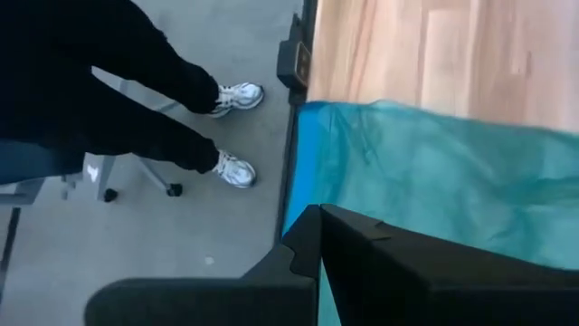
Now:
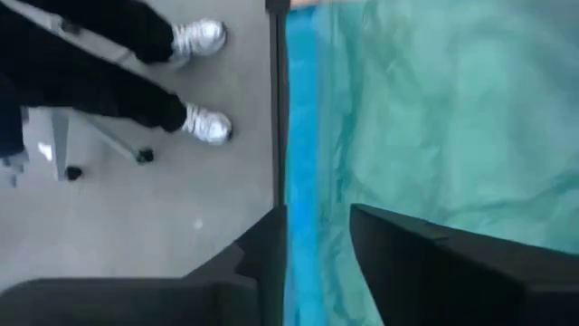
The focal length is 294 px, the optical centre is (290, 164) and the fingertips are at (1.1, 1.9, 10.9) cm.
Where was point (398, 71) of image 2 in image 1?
[373, 158]
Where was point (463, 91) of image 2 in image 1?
[416, 179]
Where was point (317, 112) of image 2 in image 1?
[314, 179]
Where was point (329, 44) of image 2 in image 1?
[328, 133]
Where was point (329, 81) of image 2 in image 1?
[325, 158]
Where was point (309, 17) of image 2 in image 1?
[316, 112]
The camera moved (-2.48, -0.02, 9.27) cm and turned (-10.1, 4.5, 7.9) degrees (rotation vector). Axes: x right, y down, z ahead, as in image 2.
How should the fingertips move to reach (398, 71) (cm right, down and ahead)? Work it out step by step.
Same point in image 1: (373, 158)
Lens distortion: small
Without the rotation = (373, 158) rotated by (10.1, -4.5, -7.9) degrees = (345, 96)
Disparity in x = 345 - 398 = -53 px
Pixels from centre = 345 - 290 = 55 px
Depth = (focal length * move right - pixels from centre * move ahead) / disparity = (294 * (-2.48) - 55 * 9.27) / (-53) = (-729.12 - 509.85) / (-53) = -1238.97 / (-53) = 23.4 cm
Right of the camera = (x - centre x) * depth / focal length = (398 - 290) * 23.4 / 294 = 8.6 cm
Down from the camera = (y - centre y) * depth / focal length = (71 - 164) * 23.4 / 294 = -7.4 cm
From the fingertips = (right, down, depth) - fingertips = (8.6, -7.4, 23.4) - (1.1, 1.9, 10.9) = (7.5, -9.3, 12.5) cm
Would the fingertips close on that exact spot? no
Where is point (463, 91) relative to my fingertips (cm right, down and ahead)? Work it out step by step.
Same point in image 1: (416, 179)
Lens distortion: small
Without the rotation = (416, 179) rotated by (10.1, -4.5, -7.9) degrees = (388, 112)
Disparity in x = 388 - 463 = -75 px
Pixels from centre = 388 - 290 = 98 px
Depth = (focal length * move right - pixels from centre * move ahead) / disparity = (294 * (-2.48) - 98 * 9.27) / (-75) = (-729.12 - 908.46) / (-75) = -1637.58 / (-75) = 21.8 cm
Right of the camera = (x - centre x) * depth / focal length = (463 - 290) * 21.8 / 294 = 12.8 cm
Down from the camera = (y - centre y) * depth / focal length = (91 - 164) * 21.8 / 294 = -5.4 cm
From the fingertips = (right, down, depth) - fingertips = (12.8, -5.4, 21.8) - (1.1, 1.9, 10.9) = (11.7, -7.3, 10.9) cm
Would the fingertips close on that exact spot? no
